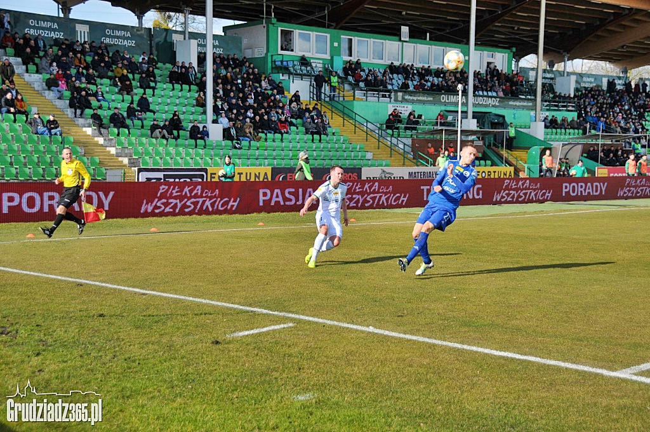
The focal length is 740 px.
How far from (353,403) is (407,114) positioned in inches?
1597

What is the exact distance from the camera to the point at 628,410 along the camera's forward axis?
16.6 feet

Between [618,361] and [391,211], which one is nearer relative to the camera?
[618,361]

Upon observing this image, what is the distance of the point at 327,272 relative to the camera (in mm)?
11242

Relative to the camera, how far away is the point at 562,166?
40375 millimetres

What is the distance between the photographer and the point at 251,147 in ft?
105

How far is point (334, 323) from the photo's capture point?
25.1 ft

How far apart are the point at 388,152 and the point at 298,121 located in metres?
5.28

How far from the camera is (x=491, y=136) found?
45.9m

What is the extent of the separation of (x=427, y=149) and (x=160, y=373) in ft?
116

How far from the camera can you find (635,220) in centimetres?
2191

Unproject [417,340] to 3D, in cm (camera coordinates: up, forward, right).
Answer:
(-117, 692, 86)

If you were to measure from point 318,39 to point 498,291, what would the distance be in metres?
39.4

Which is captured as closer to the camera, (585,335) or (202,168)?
(585,335)

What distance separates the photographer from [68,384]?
5.49 m

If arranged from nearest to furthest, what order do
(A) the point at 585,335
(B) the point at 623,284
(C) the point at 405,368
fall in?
1. (C) the point at 405,368
2. (A) the point at 585,335
3. (B) the point at 623,284

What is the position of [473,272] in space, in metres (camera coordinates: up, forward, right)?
(-0.87, 11.38, 2.29)

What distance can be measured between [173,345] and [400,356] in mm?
2018

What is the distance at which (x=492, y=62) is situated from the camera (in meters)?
55.8

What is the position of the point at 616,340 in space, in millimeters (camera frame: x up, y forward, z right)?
(-1175, 7008, 2761)

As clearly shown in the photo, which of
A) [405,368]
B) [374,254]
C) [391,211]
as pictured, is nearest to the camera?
[405,368]

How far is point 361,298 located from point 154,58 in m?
30.6

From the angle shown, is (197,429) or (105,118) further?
(105,118)
